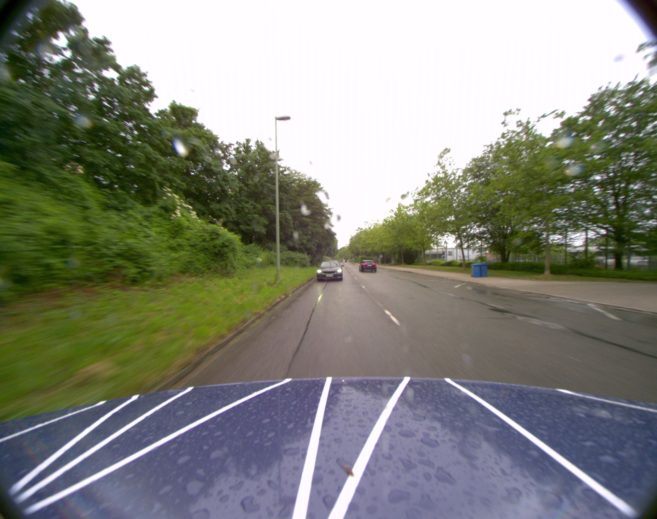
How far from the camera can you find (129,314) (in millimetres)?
5122

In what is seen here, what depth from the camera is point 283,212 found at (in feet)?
92.8

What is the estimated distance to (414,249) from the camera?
4600 cm

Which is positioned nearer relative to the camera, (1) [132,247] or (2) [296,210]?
(1) [132,247]

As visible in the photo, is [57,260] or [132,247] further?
[132,247]

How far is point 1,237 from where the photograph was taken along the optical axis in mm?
4622

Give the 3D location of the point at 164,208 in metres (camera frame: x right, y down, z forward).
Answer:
(-8.86, -2.85, 12.35)

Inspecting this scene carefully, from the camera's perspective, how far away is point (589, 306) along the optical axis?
814 cm

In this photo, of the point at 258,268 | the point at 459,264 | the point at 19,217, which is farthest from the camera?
the point at 459,264

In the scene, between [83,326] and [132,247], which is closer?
[83,326]

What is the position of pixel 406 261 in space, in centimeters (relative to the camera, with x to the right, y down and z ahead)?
(1597, -16, 4825)

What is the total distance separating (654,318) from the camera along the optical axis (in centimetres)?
659

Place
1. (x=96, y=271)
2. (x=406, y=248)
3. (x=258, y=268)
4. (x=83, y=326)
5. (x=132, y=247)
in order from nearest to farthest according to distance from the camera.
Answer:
(x=83, y=326) → (x=96, y=271) → (x=132, y=247) → (x=258, y=268) → (x=406, y=248)

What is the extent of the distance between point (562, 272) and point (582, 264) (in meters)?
4.81

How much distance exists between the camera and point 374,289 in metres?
12.0

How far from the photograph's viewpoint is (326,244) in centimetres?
3859

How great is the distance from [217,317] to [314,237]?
94.7ft

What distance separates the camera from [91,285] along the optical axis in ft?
22.1

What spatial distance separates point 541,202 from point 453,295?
11.8 meters

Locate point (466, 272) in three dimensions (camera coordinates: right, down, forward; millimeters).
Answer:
(13142, 1008, 22144)

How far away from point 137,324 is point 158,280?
443cm

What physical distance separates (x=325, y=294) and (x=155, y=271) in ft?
21.9

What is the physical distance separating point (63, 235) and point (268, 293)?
237 inches
